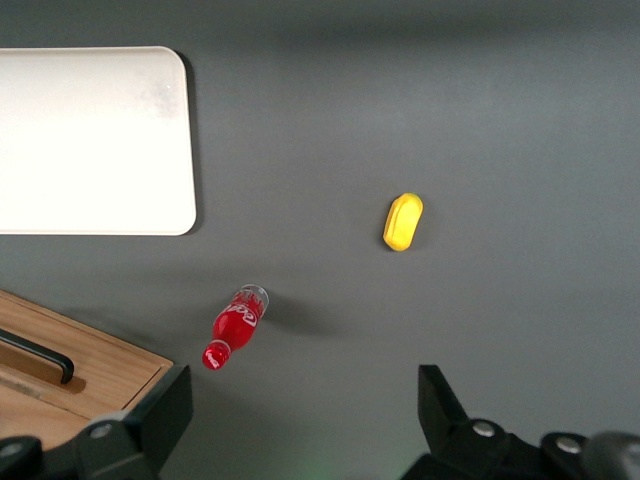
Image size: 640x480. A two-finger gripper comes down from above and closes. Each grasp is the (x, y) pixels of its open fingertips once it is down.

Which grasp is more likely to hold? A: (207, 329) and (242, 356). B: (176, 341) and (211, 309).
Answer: A

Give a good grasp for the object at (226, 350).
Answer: [[203, 337], [238, 357]]

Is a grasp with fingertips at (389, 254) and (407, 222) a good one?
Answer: No

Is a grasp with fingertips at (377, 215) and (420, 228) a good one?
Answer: Yes

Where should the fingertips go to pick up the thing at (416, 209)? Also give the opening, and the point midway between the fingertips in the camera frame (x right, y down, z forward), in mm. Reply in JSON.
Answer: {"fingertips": [[381, 213], [418, 226]], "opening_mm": 58, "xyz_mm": [109, -30, 558]}

